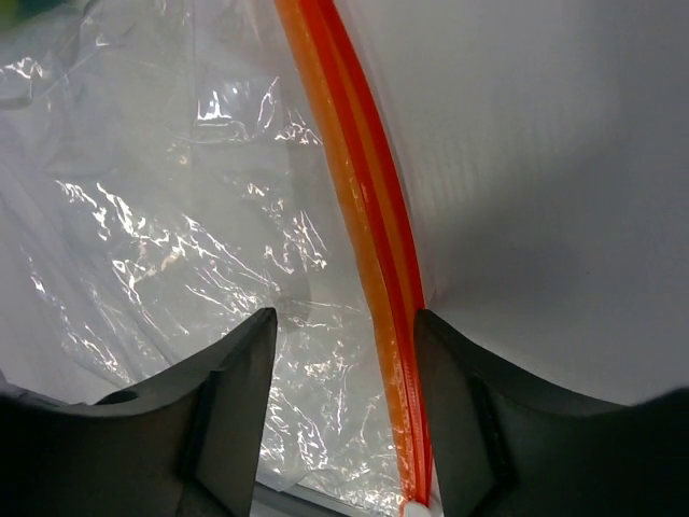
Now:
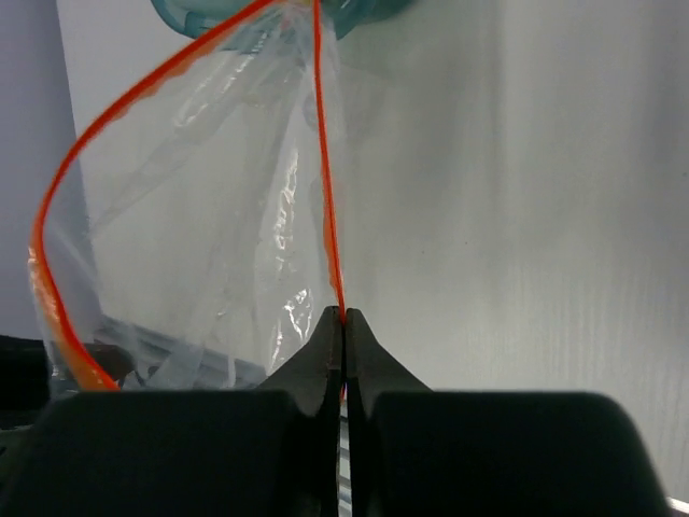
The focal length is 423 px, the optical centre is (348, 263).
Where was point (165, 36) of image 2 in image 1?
out of view
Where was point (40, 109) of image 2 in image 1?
out of view
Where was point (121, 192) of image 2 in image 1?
out of view
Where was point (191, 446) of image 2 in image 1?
on the gripper
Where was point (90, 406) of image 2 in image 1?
on the gripper
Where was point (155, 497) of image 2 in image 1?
on the gripper
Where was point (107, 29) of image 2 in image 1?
out of view
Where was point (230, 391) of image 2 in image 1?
on the gripper
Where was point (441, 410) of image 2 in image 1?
on the gripper
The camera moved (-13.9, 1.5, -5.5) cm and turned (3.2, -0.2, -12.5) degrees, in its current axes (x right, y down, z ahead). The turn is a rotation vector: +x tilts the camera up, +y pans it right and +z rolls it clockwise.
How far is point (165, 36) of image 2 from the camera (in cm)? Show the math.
In image 1: out of view, so can't triangulate
Estimated depth ≈ 45.2 cm
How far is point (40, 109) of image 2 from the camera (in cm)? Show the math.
In image 1: out of view, so can't triangulate
Estimated depth ≈ 64.9 cm
